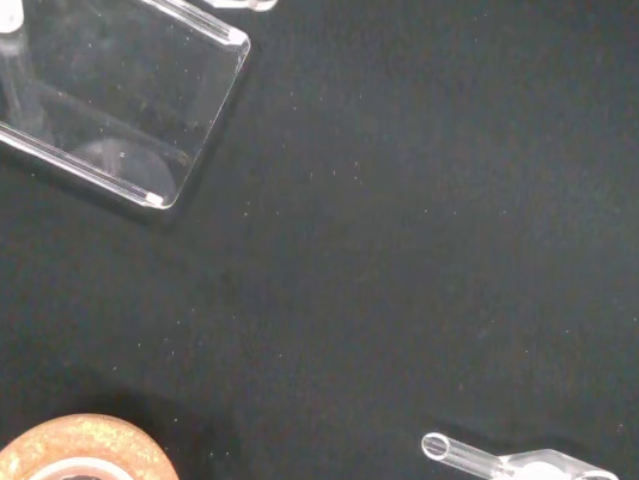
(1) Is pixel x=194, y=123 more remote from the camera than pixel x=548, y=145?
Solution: No.
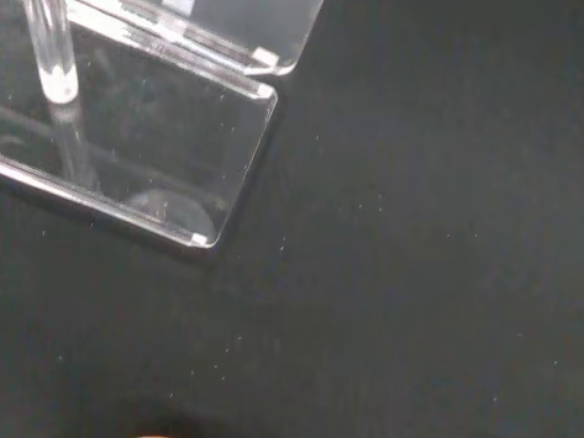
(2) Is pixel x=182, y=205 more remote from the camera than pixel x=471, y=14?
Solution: No.
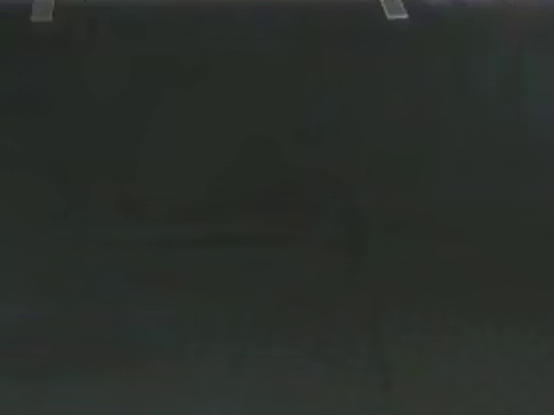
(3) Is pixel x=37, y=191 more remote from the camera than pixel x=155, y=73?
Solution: No.
